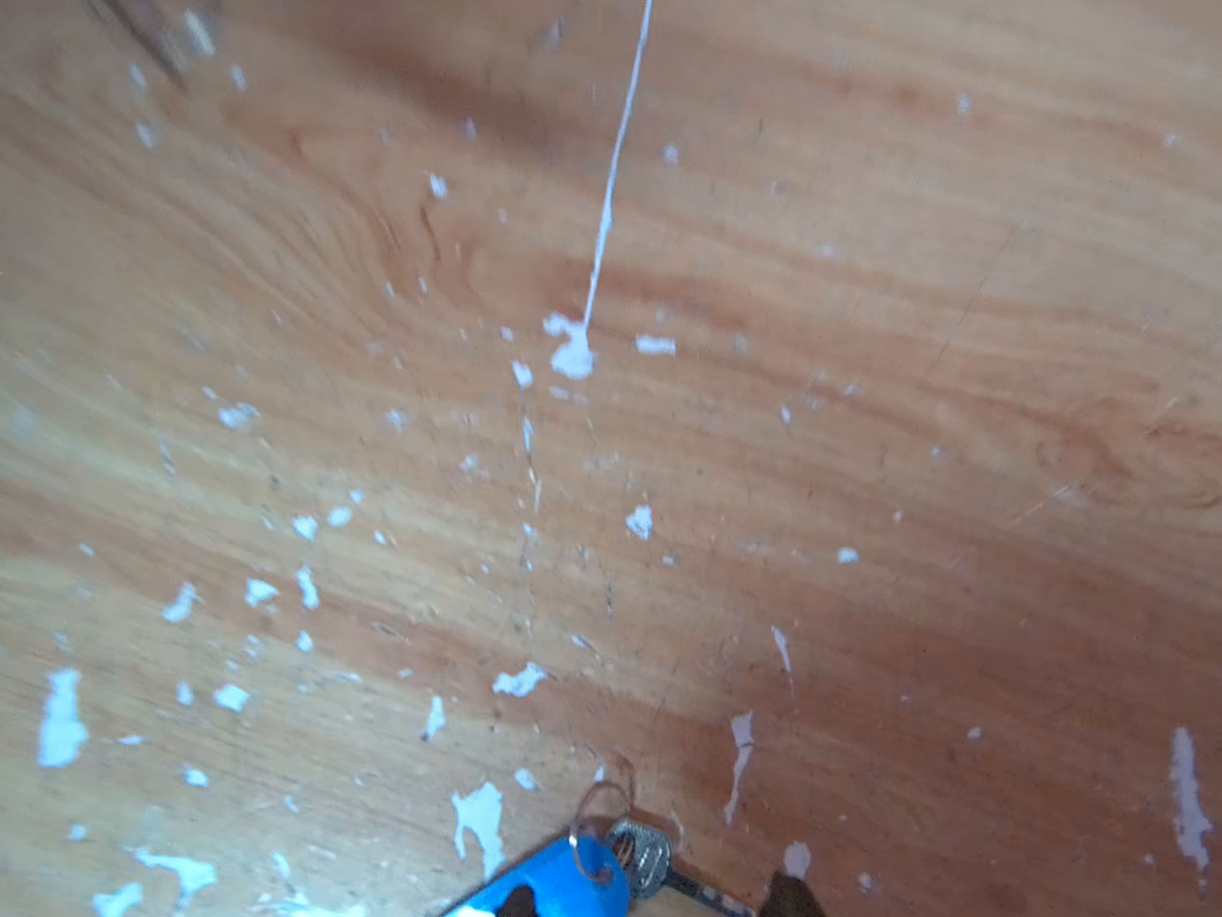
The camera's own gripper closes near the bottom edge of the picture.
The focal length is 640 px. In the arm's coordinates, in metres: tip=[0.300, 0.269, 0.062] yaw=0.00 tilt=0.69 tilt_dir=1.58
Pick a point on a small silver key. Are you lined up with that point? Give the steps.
Small silver key: pixel (643, 845)
Where the gripper would land if lowered straight down: (651, 843)
Offset right in the image: about -0.002 m
Offset up in the image: about -0.001 m
Image right, in the arm's axes = (cos(yaw), sin(yaw)) = (cos(0.00), sin(0.00)) = (1.000, 0.000)
Image up, in the arm's axes = (-sin(yaw), cos(yaw)) = (0.000, 1.000)
Move = offset right * image right + offset up * image up = -0.002 * (1.000, 0.000) + (-0.001) * (0.000, 1.000) = (-0.002, -0.001) m
New position = tip + move = (0.300, 0.269) + (-0.002, -0.001) = (0.298, 0.268) m
Length of the move = sqrt((-0.002)^2 + (-0.001)^2) = 0.002 m
Lined up (within 0.02 m)? 0.002 < 0.02, so yes
